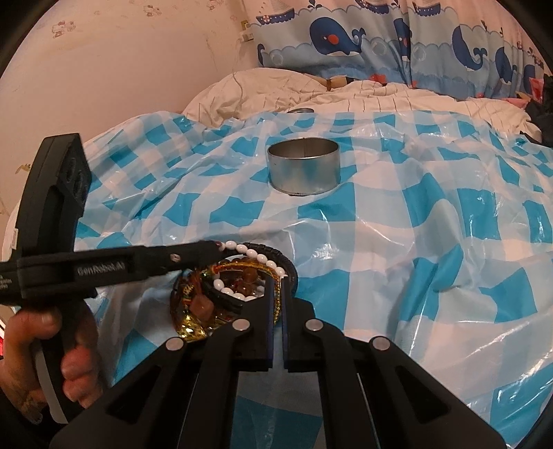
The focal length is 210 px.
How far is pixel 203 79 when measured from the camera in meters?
0.91

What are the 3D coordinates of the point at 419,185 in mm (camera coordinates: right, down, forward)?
(149, -48, 185)

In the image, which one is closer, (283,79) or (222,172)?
(222,172)

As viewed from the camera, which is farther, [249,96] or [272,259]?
[249,96]

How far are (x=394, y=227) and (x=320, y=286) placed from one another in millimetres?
89

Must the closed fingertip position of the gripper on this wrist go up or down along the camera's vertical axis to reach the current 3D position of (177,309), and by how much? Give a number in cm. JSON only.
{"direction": "down", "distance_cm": 2.3}

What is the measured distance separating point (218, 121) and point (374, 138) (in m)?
0.61

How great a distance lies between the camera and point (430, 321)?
9.1cm

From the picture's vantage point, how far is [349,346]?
6.4 centimetres

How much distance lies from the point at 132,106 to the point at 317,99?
30.87 inches

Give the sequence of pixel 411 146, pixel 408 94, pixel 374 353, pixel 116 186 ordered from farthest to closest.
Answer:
pixel 408 94 → pixel 116 186 → pixel 411 146 → pixel 374 353

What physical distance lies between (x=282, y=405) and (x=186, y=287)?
0.11 meters

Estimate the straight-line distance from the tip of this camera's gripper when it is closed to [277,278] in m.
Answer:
0.03

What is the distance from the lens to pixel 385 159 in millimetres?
245

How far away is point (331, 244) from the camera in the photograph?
185mm

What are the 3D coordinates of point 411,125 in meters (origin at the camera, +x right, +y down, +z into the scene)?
(0.301, -0.238, 0.365)

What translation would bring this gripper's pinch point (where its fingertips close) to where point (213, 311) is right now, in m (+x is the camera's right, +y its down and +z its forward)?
(-0.047, 0.021, 0.012)

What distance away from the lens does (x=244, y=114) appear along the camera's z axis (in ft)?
2.52

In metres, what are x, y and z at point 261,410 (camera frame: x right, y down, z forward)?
(-0.009, 0.100, 0.087)

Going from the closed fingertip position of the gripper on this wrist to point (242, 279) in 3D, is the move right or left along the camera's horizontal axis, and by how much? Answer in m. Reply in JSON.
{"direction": "left", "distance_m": 0.028}

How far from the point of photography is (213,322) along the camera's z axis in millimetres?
137

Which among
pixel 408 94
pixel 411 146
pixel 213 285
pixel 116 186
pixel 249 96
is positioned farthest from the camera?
pixel 249 96

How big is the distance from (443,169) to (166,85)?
1121 millimetres

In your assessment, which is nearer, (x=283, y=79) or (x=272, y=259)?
(x=272, y=259)

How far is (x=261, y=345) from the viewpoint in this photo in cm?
6.9

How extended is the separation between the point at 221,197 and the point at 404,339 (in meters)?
0.26

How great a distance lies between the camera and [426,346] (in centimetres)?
8.3
